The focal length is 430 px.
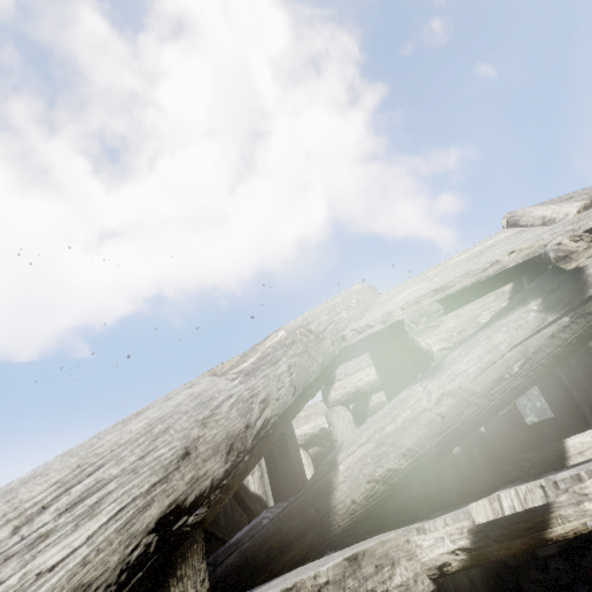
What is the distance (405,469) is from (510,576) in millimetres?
2558

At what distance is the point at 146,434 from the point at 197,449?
19 cm

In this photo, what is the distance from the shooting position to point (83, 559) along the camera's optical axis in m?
1.15

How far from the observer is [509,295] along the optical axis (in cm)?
764

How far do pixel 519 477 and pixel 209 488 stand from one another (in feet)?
14.5

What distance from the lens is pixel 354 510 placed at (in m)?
3.42

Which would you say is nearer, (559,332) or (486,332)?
(559,332)

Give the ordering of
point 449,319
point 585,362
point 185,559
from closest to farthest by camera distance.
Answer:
1. point 185,559
2. point 585,362
3. point 449,319

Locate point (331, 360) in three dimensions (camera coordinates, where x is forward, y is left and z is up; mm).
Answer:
(3288, -284, -500)

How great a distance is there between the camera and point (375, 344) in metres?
6.00

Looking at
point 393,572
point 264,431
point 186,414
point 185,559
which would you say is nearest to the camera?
point 185,559

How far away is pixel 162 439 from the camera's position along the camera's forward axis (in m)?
1.60

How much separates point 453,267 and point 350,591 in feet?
10.9

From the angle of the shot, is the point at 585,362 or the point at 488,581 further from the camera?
the point at 585,362

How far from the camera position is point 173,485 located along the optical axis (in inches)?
58.1

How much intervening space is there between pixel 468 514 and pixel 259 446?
73.6 inches

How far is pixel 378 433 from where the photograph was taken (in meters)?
3.41

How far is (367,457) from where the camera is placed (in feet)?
11.1

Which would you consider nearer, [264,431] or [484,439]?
[264,431]

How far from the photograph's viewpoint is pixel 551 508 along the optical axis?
2.74 m

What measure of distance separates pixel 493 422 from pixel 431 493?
23.3 feet

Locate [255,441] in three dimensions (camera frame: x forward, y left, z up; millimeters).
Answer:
(1989, 177, -660)

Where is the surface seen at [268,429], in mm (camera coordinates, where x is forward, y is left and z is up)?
(2127, 125, -650)
